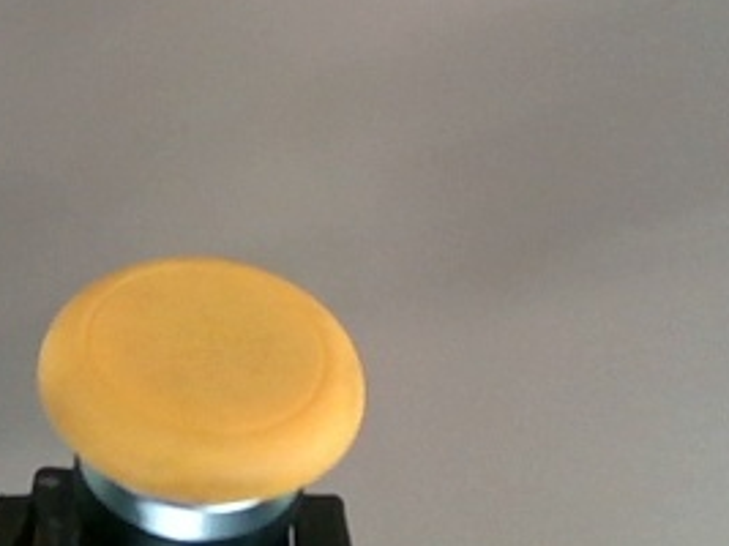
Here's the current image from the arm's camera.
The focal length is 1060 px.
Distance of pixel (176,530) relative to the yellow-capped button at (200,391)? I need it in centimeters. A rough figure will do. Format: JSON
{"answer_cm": 2}

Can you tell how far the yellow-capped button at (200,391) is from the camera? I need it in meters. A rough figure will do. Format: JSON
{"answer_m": 0.12}

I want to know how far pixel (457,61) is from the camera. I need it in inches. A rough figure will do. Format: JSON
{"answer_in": 9}

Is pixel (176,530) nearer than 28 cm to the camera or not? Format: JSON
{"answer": true}

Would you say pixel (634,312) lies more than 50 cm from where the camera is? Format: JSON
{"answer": false}

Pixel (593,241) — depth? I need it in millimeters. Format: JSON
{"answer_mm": 267}

